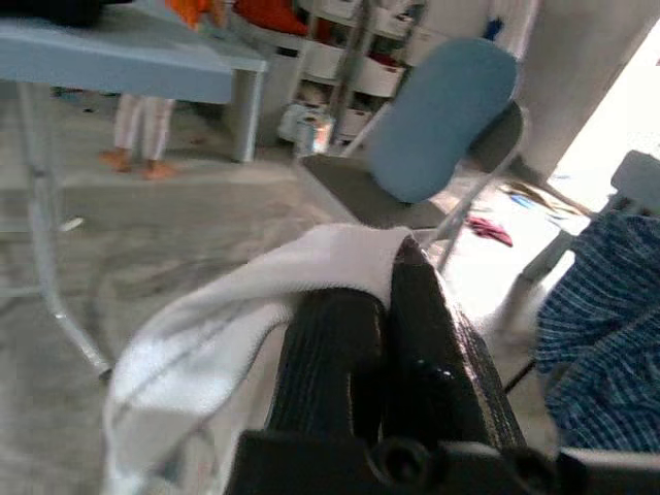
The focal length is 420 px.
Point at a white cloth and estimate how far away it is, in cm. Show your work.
Position in the image: (157, 108)
Endpoints: (116, 121), (168, 131)
Span in the image = sqrt((168 - 116)^2 + (131 - 121)^2) = 53 px
Actual span ≈ 18.8 cm
Depth = focal length * actual span / span in the image = 420 * 18.8 / 53 = 149.0 cm
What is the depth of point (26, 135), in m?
0.77
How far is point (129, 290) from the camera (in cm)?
108.4
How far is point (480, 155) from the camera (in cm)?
105.6
